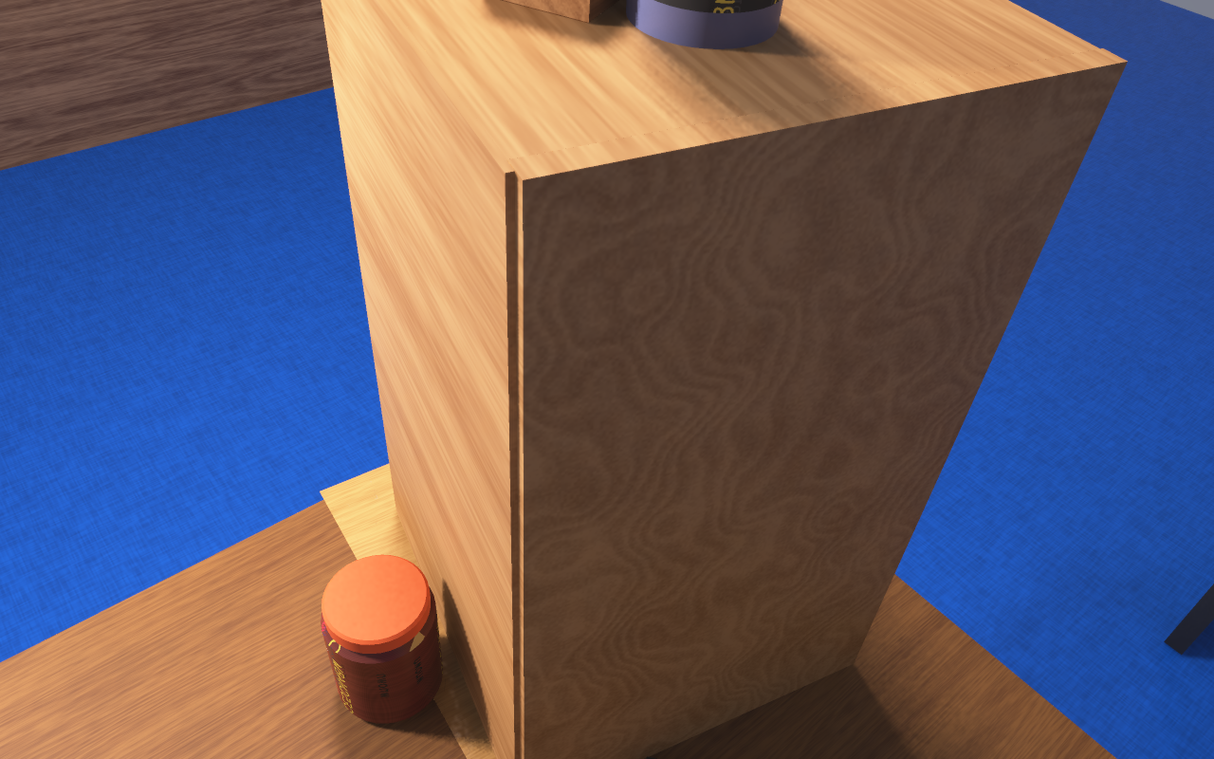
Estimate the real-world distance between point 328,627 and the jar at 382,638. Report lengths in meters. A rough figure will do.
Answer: ~0.04 meters.
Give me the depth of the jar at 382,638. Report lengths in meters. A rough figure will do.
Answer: ~0.61 meters.
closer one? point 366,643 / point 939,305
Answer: Point 939,305.
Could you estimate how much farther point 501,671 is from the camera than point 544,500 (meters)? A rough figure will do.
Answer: ~0.14 meters.
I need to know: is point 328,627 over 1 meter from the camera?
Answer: No.
